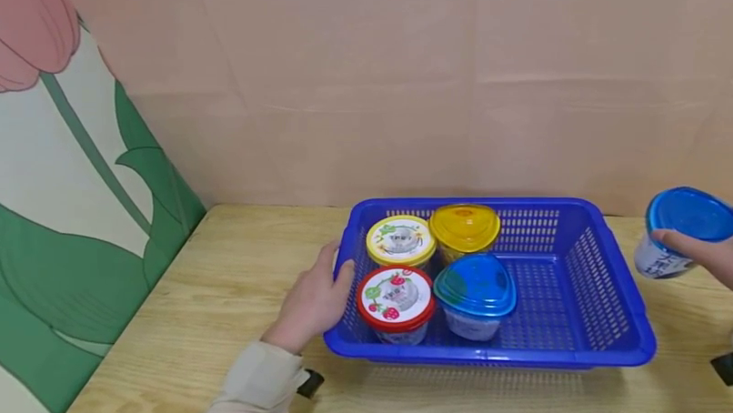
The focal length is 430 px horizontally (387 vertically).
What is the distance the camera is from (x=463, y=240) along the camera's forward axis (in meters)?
0.55

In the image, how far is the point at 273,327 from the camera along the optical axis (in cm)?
46.4

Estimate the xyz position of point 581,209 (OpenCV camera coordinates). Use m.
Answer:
(0.303, 0.005, 0.590)

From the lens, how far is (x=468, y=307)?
486 mm

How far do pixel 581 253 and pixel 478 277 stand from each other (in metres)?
0.18

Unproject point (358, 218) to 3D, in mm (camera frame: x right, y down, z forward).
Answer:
(-11, 19, 620)

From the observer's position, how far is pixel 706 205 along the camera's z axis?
44.0 cm

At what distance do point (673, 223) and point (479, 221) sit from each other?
21.7cm

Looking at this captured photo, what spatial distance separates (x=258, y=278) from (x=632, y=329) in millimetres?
512

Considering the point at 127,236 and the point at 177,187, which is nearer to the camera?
the point at 127,236

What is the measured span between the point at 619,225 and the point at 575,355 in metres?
0.39

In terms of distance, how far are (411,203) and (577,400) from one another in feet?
1.14

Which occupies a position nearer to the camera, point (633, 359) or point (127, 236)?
point (633, 359)

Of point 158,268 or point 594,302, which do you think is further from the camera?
point 158,268

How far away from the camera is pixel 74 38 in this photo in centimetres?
55.2

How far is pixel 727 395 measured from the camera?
1.552 ft

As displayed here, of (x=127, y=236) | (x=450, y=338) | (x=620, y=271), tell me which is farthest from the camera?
(x=127, y=236)

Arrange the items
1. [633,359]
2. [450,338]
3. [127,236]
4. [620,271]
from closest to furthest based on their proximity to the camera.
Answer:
[633,359], [620,271], [450,338], [127,236]

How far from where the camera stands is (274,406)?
424 mm

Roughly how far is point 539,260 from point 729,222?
0.25m

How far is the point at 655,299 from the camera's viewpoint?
57.6cm

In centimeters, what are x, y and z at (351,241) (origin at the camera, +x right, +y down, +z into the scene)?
(-2.0, 5.3, 59.3)

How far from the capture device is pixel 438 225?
582mm
